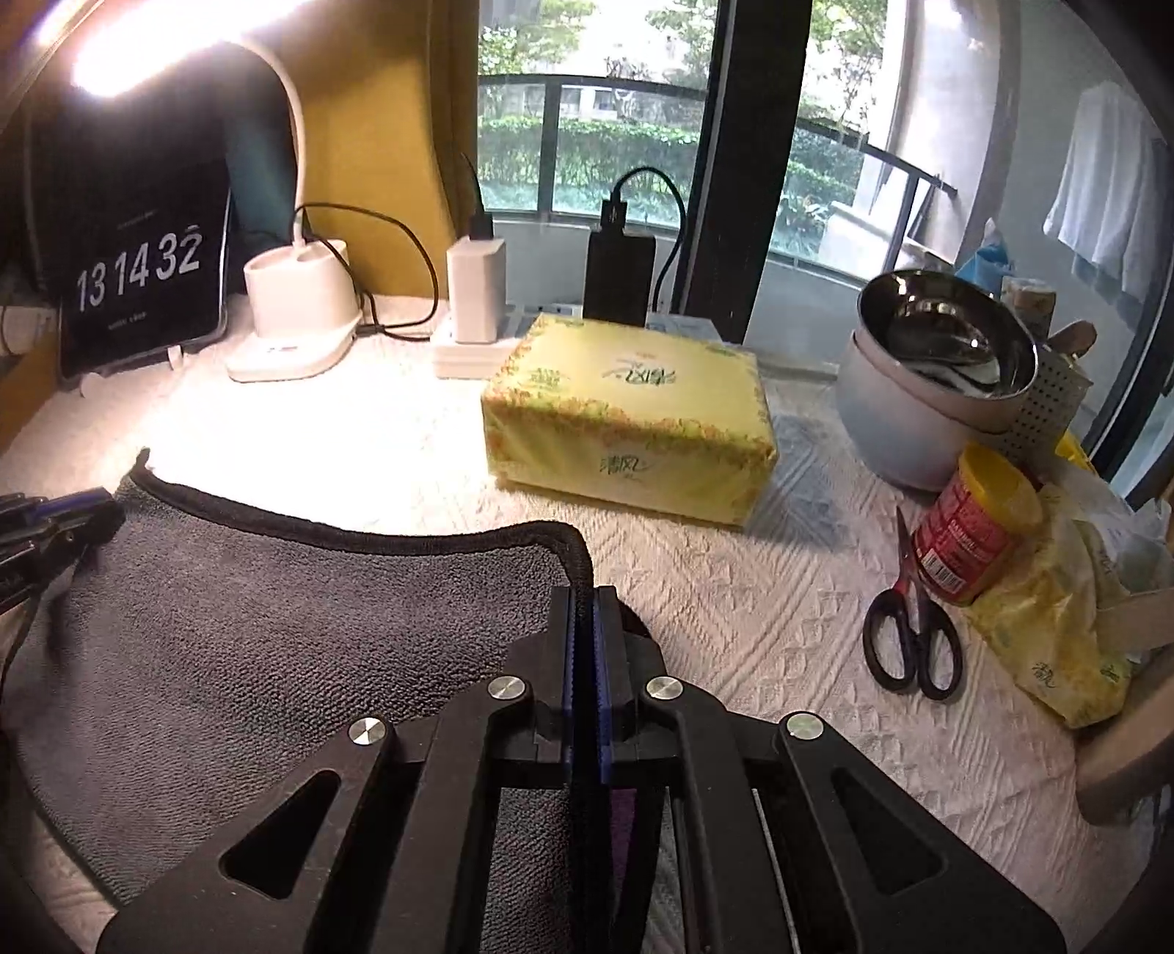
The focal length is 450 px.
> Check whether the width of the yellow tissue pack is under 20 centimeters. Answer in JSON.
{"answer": true}
